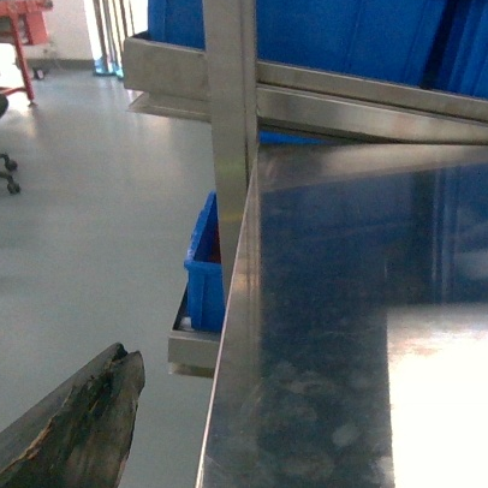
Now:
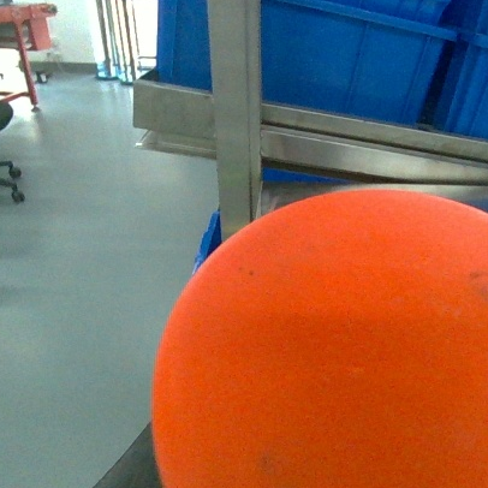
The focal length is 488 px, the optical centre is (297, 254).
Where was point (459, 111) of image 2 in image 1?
[463, 70]
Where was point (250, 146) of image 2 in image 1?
[246, 104]
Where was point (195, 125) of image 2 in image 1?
[188, 84]
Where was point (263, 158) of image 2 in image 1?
[259, 118]
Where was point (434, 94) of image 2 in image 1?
[436, 57]
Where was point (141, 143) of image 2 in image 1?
[132, 105]
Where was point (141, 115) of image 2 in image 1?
[131, 75]
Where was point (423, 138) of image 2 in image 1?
[426, 98]
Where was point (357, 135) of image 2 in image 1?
[357, 94]
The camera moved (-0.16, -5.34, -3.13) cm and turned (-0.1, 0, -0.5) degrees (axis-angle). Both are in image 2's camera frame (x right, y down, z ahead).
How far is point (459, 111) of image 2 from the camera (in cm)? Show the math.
Same point in image 1: (463, 70)
Lens distortion: small
Without the rotation = (463, 70) rotated by (0.1, 0, 0.5) degrees = (465, 70)
Disparity in y = 70 − 111 = -41 px
Pixels from centre = 70 − 254 = -184 px
Depth = (focal length × move down − pixels from centre × move ahead) ÷ disparity = (488 × (-5.34) − (-184) × (-3.13)) ÷ (-41) = (-2605.92 − 575.92) ÷ (-41) = -3181.84 ÷ (-41) = 77.6 cm
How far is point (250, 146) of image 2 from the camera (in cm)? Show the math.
Same point in image 1: (246, 104)
Lens distortion: small
Without the rotation = (246, 104) rotated by (0.1, 0, 0.5) degrees = (247, 103)
Disparity in y = 103 − 146 = -43 px
Pixels from centre = 103 − 254 = -151 px
Depth = (focal length × move down − pixels from centre × move ahead) ÷ disparity = (488 × (-5.34) − (-151) × (-3.13)) ÷ (-43) = (-2605.92 − 472.63) ÷ (-43) = -3078.55 ÷ (-43) = 71.6 cm
